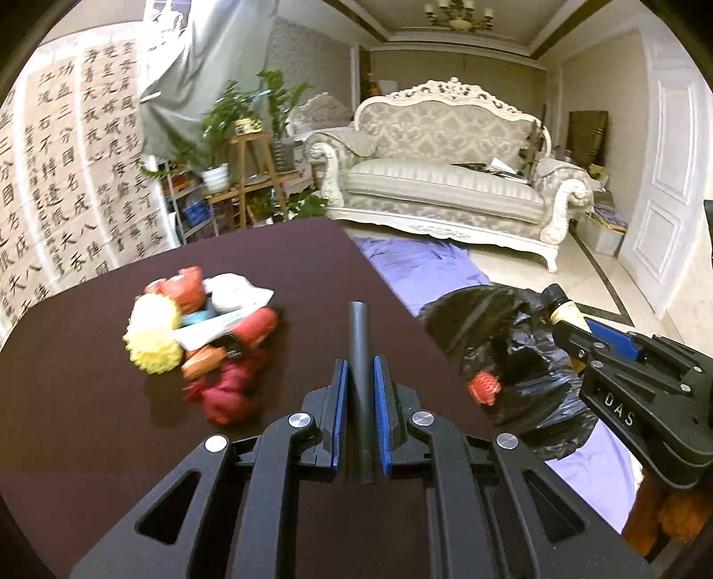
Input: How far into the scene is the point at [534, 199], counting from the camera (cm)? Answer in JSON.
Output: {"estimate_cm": 126.9}
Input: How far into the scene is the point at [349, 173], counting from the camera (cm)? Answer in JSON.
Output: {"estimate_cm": 160.4}
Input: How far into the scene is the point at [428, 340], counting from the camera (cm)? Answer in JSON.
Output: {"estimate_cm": 22.3}
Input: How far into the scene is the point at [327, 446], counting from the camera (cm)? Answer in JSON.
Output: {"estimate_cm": 7.2}
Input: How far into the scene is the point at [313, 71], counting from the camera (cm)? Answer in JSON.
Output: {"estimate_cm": 267.5}
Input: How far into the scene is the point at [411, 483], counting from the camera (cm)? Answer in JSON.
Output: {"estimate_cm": 13.0}
